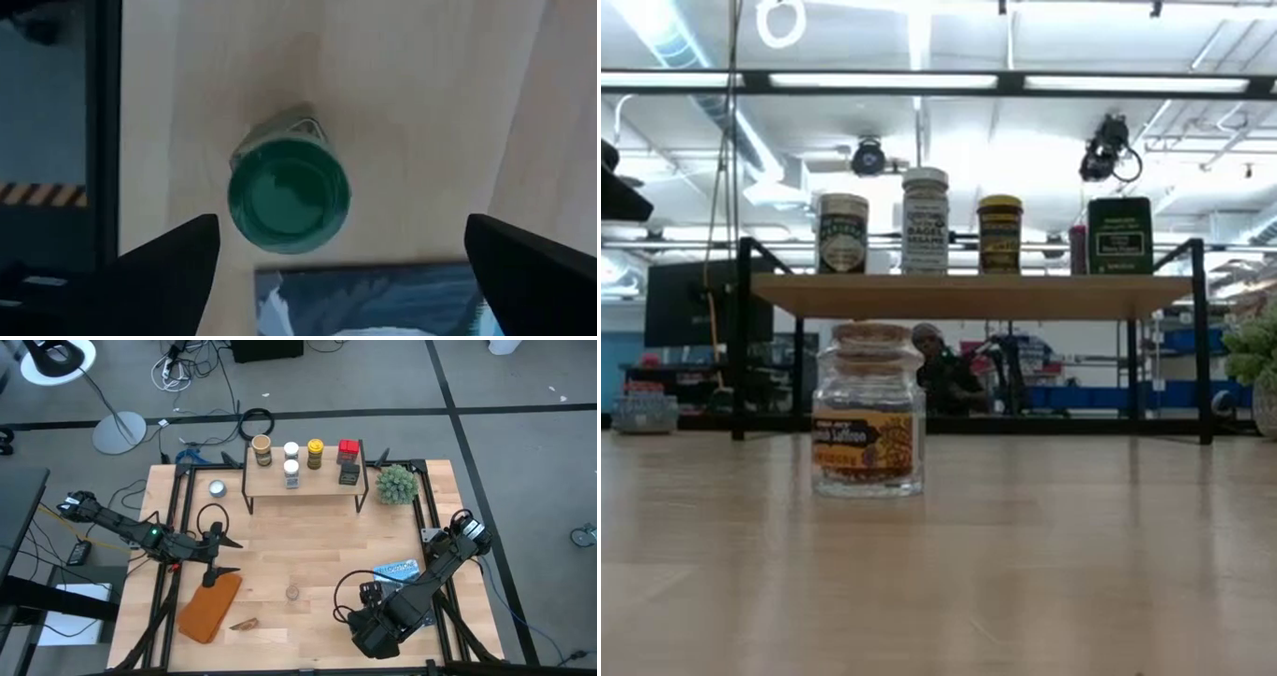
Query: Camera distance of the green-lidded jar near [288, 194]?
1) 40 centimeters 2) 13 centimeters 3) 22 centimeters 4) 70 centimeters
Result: 2) 13 centimeters
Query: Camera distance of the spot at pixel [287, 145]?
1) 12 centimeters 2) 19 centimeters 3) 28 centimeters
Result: 1) 12 centimeters
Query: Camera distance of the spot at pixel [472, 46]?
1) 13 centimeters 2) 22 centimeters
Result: 2) 22 centimeters
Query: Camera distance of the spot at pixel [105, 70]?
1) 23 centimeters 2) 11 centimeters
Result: 1) 23 centimeters
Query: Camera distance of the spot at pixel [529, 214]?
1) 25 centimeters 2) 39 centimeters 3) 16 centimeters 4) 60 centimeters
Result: 1) 25 centimeters
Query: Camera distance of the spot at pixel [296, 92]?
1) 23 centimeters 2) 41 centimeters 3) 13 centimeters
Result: 1) 23 centimeters
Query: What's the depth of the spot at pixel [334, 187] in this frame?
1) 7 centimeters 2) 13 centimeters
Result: 2) 13 centimeters
